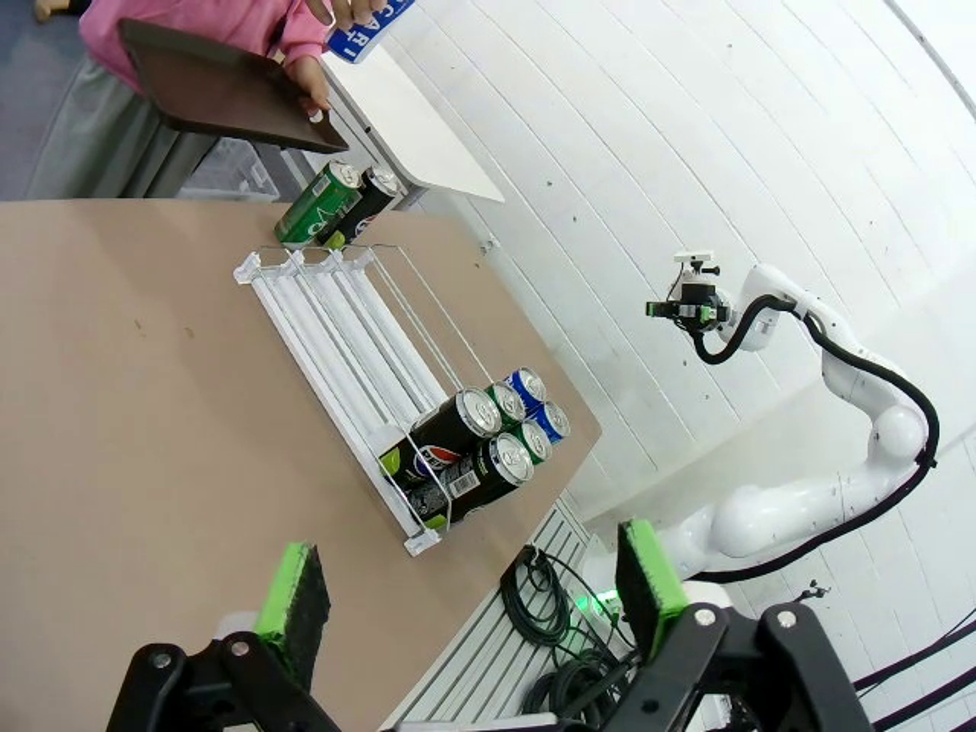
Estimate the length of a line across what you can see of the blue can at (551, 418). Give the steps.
Physical size ≈ 4.7 cm
Opposite edges: (540, 406), (565, 435)
Apparent size = √((565 - 540)² + (435 - 406)²) = 38 px
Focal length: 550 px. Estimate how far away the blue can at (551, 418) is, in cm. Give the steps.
Distance = focal length × physical size / apparent size = 550 × 4.7 / 38 = 68.0 cm
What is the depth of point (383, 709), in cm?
42.3
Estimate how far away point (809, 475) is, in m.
1.855
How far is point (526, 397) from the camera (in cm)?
66.3
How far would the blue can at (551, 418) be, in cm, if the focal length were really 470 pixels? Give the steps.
Distance = focal length × physical size / apparent size = 470 × 4.7 / 38 = 58.1 cm
